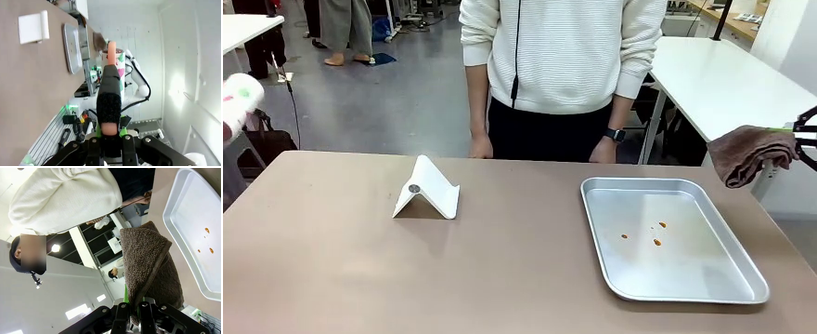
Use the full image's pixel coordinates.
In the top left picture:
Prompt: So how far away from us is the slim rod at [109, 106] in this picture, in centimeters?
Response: 10

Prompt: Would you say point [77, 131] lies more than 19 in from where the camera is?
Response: Yes.

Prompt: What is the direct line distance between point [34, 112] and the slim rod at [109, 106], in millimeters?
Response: 443

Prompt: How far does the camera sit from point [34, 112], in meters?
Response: 0.42

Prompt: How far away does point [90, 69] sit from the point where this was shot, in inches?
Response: 94

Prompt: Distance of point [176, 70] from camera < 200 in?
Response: Yes.

